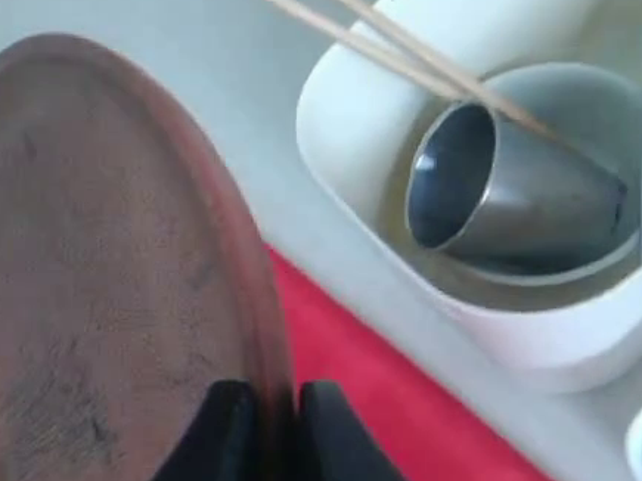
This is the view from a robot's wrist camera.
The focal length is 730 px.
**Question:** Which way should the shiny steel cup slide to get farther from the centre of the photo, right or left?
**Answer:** right

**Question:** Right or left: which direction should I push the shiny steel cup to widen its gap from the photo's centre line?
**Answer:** right

